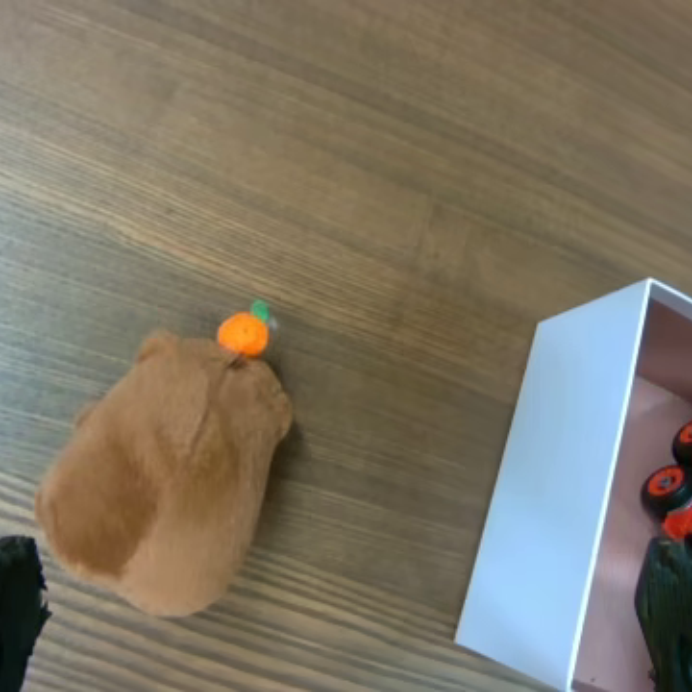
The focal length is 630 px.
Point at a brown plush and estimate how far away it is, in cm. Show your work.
Location: (147, 500)
Opposite edges: (108, 587), (231, 354)
Size in pixels = √((231 − 108)² + (587 − 354)²) = 263 px
Physical size ≈ 10.0 cm
Depth = focal length × physical size ÷ size in pixels = 630 × 10.0 ÷ 263 = 24.0 cm
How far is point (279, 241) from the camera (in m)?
0.34
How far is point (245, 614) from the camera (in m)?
0.30
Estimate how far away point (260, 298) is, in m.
0.33
